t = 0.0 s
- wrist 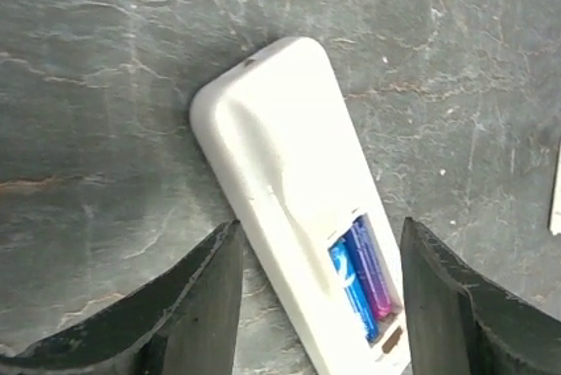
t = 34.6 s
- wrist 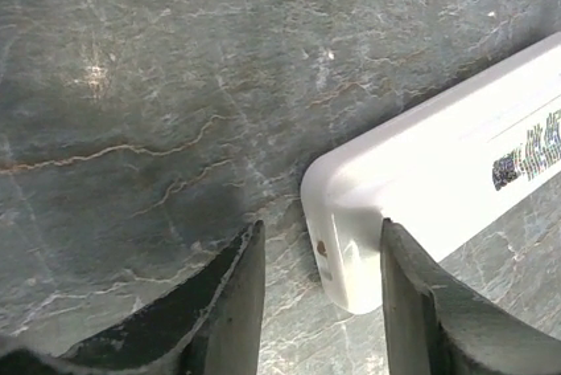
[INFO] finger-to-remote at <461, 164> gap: 52 mm
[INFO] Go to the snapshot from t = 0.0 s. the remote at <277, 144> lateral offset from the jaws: left 13 mm
